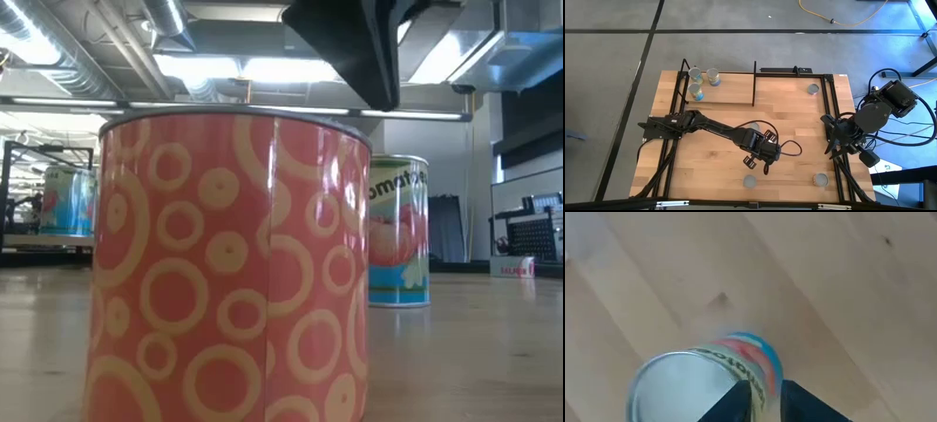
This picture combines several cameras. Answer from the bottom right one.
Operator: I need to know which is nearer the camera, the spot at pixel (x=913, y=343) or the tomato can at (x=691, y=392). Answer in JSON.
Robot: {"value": "tomato can at (x=691, y=392)"}
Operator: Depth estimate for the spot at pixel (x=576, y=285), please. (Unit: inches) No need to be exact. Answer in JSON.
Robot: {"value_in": 11}
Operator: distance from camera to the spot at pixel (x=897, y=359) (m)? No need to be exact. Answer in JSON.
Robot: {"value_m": 0.21}
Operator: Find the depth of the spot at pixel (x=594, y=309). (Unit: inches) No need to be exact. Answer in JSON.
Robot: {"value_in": 10}
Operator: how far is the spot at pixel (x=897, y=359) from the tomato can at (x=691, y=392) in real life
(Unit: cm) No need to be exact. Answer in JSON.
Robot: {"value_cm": 15}
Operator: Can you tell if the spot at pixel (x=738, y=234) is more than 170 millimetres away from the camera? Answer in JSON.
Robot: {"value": true}
